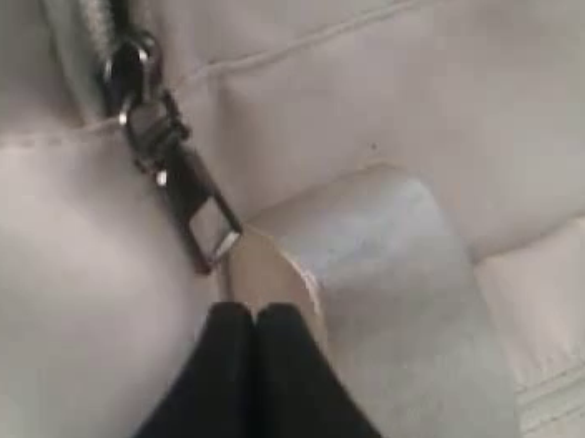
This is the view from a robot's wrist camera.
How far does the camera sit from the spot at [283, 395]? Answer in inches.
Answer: ~3.6 in.
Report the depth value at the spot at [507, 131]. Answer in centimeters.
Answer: ~22.7 cm.
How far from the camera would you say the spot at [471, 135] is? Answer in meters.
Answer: ~0.223 m.
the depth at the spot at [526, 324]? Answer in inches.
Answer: ~8.9 in.
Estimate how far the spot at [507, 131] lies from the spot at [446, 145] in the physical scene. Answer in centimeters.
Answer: ~2.0 cm.
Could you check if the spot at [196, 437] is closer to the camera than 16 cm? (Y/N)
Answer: Y.
